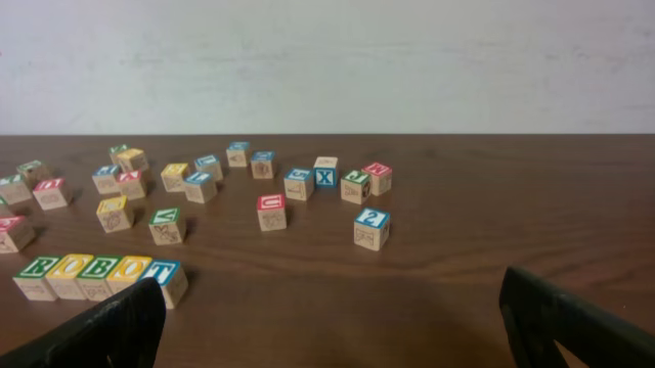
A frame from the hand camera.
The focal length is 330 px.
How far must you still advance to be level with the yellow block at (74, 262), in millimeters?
Roughly 180 millimeters
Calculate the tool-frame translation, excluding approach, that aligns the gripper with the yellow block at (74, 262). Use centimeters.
24.0 centimeters left; 12.8 centimeters down
